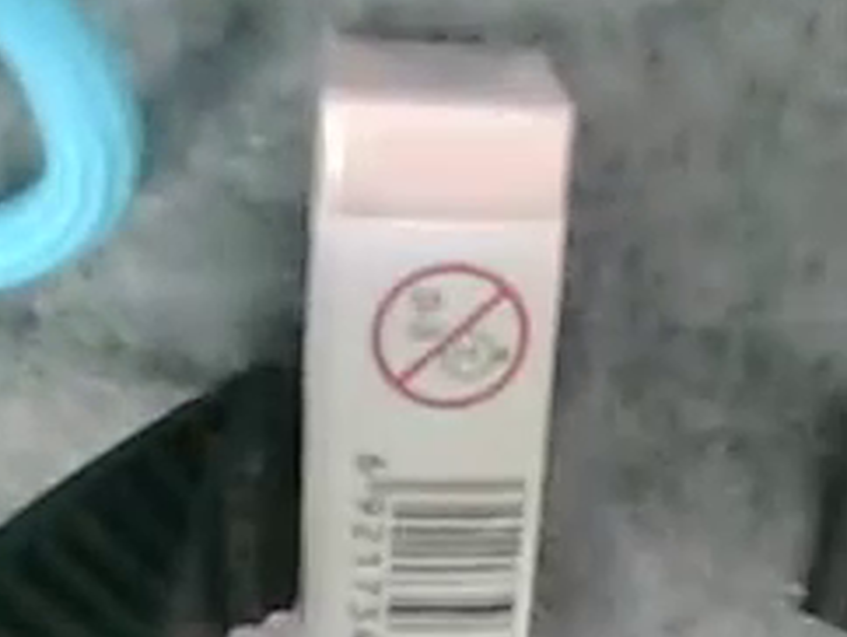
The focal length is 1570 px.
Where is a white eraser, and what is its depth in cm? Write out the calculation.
Location: (442, 141)
Edge pixels: (307, 458), (545, 473)
Apparent size = √((545 - 307)² + (473 - 458)²) = 238 px
Real size ≈ 1.6 cm
Distance from the camera = focal length × real size / apparent size = 1570 × 1.6 / 238 = 10.6 cm
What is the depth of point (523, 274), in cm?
10.2
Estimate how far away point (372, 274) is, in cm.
10.2
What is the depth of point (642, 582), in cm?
12.2
